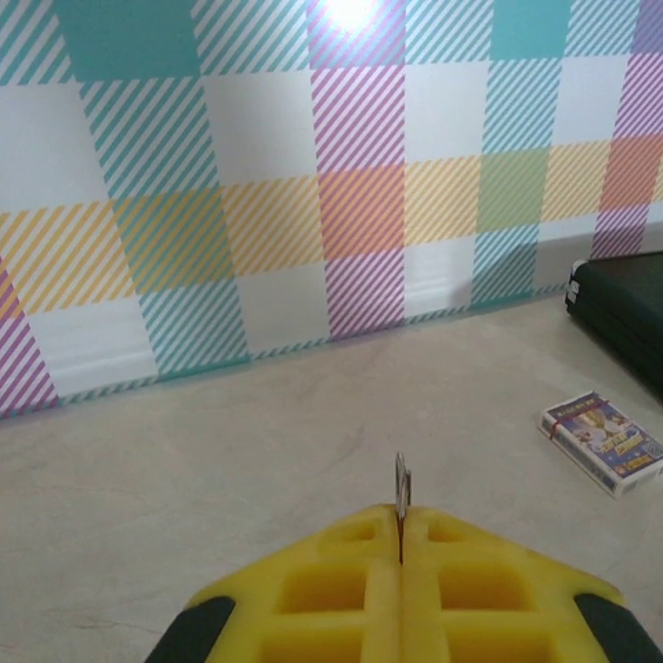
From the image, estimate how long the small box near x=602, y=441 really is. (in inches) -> About 3.5in
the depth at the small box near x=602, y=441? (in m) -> About 0.417m
